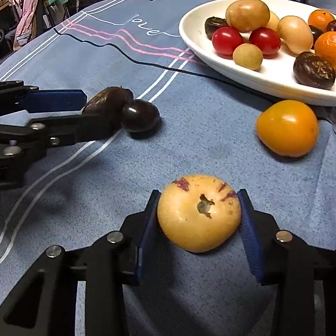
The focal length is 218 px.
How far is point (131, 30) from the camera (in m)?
0.269
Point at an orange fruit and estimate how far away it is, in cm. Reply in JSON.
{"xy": [287, 127], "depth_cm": 12.6}
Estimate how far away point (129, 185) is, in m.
0.134
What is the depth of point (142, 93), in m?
0.198
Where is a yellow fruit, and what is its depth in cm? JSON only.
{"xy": [199, 213], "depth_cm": 9.4}
